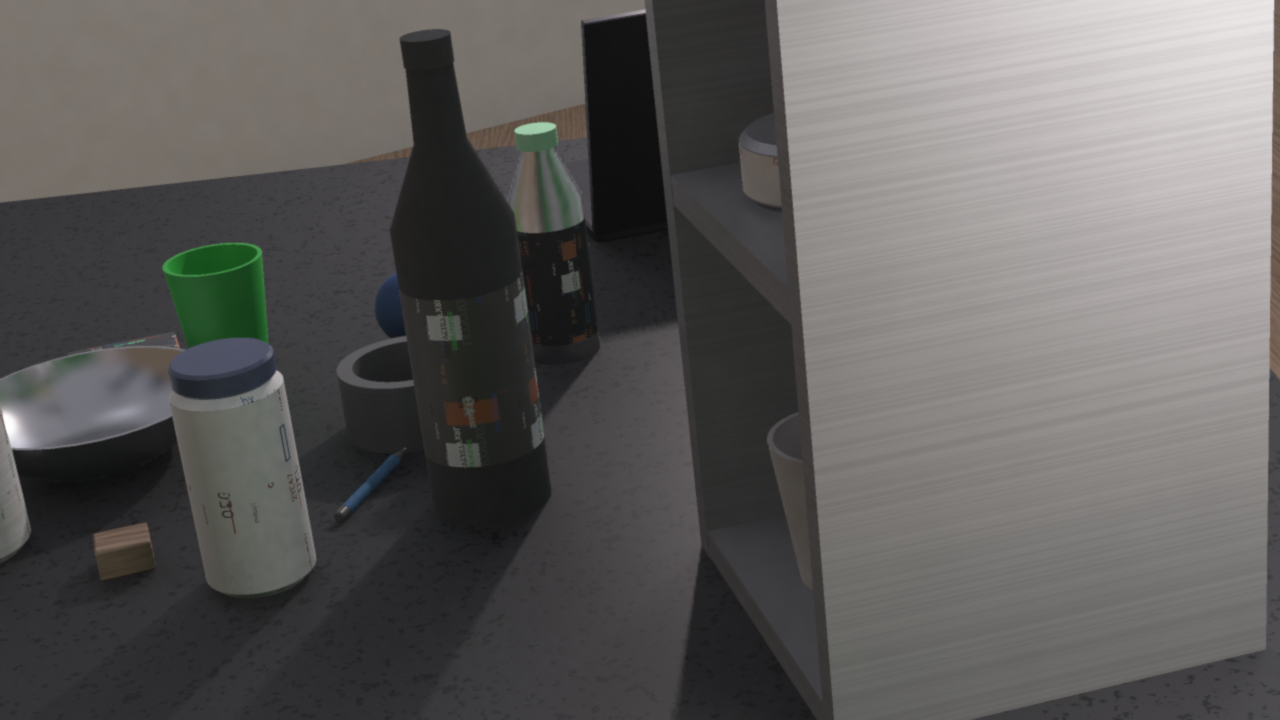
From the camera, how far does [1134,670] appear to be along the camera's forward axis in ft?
3.35

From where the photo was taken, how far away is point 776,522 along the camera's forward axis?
1187mm

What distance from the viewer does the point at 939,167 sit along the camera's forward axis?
2.947 feet

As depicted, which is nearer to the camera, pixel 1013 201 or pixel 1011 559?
pixel 1013 201

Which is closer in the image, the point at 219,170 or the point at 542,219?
the point at 542,219

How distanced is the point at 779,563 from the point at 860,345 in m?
0.25

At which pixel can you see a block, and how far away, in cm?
(123, 551), 124.3 cm

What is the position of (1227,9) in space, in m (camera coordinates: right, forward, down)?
(0.262, 0.907, -0.156)

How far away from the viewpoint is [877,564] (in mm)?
960

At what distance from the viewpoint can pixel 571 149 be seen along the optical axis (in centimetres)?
203.1

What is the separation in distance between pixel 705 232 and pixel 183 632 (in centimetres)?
39.1

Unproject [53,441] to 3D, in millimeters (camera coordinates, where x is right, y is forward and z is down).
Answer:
(-418, 1450, 58)

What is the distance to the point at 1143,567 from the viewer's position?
999 mm

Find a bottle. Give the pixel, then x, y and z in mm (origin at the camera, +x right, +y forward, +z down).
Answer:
(464, 309), at (-104, 1209, -30)

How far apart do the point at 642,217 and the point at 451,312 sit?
21.97 inches

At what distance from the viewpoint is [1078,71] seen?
0.90 m

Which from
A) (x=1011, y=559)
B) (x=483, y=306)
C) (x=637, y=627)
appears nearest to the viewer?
(x=1011, y=559)

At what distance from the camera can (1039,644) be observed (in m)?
1.00

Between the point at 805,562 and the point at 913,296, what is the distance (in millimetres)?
232
